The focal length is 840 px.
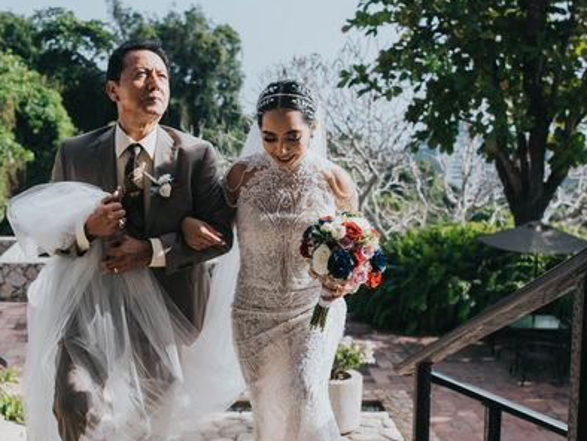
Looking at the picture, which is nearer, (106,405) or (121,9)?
(106,405)

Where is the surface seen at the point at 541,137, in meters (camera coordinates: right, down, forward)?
(3.71, -1.23, 12.96)

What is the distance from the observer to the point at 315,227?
3.17 meters

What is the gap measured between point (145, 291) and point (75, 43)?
33.4 meters

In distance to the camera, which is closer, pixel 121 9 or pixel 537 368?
pixel 537 368

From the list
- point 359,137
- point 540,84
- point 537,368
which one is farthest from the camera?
point 359,137

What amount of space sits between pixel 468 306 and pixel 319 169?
31.9ft

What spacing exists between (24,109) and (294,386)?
73.3 feet

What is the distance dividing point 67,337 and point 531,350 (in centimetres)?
861

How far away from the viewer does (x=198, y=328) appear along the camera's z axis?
3.40 metres

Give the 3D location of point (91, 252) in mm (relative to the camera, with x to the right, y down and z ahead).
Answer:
(-780, 123, 3196)

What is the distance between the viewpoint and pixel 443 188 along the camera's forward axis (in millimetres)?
21437

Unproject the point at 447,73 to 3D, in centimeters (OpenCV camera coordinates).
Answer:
(209, -199, 1170)

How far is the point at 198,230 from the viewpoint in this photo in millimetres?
3160

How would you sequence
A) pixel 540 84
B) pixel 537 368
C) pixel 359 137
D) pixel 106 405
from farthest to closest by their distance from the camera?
1. pixel 359 137
2. pixel 540 84
3. pixel 537 368
4. pixel 106 405

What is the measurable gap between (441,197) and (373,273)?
18987mm

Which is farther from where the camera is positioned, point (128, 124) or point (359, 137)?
point (359, 137)

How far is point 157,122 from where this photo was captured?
3.39 meters

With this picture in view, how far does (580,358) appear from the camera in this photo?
230 centimetres

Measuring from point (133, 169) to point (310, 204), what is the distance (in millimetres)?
730

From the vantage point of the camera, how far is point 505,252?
13019 mm

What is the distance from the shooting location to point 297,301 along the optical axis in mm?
3348

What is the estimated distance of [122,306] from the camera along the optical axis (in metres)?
3.16
